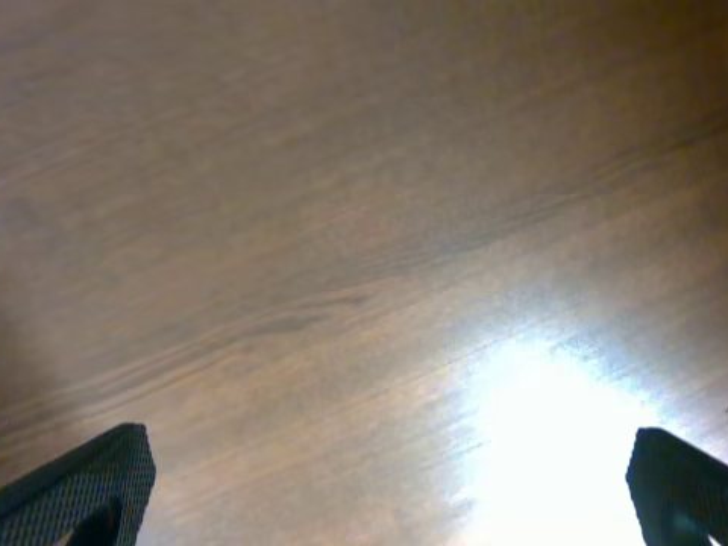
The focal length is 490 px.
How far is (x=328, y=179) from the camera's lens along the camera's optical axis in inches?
14.84

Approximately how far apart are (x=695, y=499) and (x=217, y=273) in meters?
0.346

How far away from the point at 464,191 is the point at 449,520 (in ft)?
0.898

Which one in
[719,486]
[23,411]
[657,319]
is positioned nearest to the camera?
[719,486]

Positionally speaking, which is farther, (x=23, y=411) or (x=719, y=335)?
(x=719, y=335)

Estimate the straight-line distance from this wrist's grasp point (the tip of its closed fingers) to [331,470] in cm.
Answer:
32.8

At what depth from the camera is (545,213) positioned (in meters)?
0.391

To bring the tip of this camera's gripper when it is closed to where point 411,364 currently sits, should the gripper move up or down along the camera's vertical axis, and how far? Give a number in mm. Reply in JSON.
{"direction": "down", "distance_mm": 39}

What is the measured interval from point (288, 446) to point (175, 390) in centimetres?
9.8

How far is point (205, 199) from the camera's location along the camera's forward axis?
37.2 cm

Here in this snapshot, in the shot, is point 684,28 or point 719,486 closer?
point 719,486

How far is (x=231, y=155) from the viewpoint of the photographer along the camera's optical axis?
37.0cm

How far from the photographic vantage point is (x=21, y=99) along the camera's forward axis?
1.174 ft

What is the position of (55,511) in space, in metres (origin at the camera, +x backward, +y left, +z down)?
(-0.071, 0.044, 0.034)

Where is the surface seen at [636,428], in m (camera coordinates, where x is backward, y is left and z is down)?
(-0.415, -0.237, 0.135)

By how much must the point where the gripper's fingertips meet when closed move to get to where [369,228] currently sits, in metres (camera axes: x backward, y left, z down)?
(-0.287, 0.000, -0.069)

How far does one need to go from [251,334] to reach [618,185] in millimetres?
319

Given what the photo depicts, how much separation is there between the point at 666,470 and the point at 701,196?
411mm

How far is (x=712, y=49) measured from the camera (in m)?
0.390

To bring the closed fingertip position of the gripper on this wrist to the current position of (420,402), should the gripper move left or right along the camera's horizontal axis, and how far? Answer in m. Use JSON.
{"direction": "right", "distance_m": 0.042}

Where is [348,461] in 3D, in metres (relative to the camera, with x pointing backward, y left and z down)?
(-0.398, 0.012, 0.152)

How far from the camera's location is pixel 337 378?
39.1 centimetres

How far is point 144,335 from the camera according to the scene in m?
0.377

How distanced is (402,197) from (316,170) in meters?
0.069

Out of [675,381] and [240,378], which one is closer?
[240,378]

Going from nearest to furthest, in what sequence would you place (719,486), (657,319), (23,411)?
1. (719,486)
2. (23,411)
3. (657,319)

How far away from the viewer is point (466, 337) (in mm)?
396
